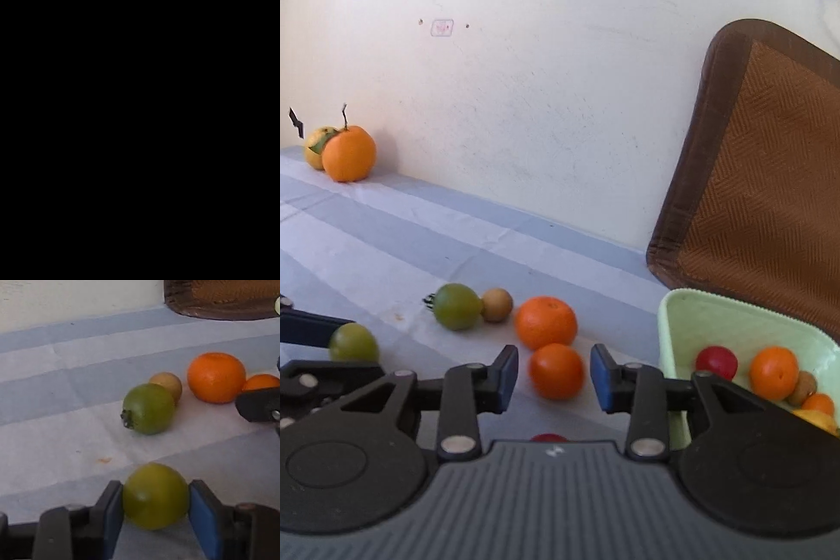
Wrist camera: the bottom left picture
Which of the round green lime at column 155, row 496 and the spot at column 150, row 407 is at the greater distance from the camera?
The spot at column 150, row 407.
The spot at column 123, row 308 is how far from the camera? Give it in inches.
16.9 in.
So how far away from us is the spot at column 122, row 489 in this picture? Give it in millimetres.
148 mm.
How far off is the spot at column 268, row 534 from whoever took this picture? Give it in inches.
3.4 in.
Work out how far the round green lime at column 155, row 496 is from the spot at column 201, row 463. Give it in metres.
0.065 m.
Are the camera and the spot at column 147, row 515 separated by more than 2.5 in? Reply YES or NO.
YES.
